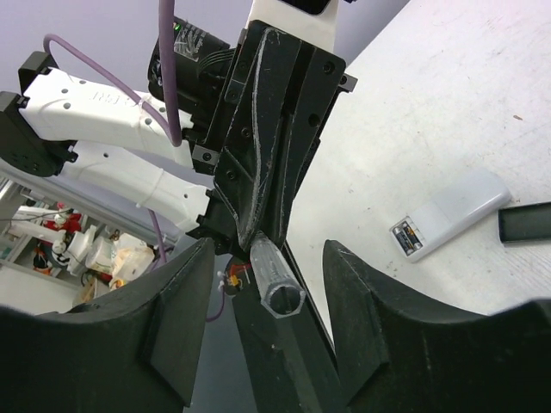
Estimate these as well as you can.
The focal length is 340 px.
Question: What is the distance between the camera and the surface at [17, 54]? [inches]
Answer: 23.1 inches

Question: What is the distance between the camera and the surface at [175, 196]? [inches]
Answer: 19.4 inches

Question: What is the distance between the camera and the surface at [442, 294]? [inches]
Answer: 14.2 inches

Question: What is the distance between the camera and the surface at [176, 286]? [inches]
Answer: 3.7 inches

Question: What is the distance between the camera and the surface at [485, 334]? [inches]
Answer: 1.7 inches

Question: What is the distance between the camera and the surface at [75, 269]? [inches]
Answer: 53.7 inches

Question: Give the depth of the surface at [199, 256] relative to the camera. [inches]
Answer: 4.8 inches

